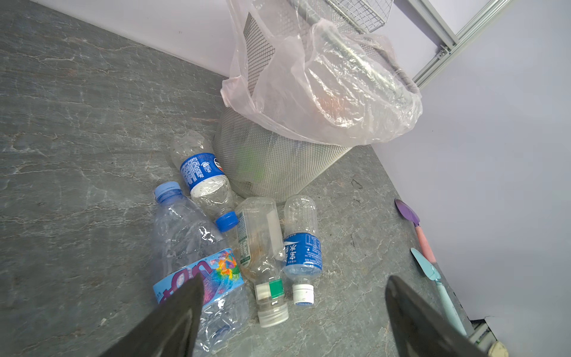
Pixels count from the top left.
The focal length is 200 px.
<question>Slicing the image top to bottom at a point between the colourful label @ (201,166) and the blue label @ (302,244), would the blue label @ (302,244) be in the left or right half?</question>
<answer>right</answer>
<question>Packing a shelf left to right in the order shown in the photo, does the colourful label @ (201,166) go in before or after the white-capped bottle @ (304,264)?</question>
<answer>before</answer>
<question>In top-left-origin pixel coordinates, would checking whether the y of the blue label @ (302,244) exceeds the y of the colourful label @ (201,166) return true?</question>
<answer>yes</answer>
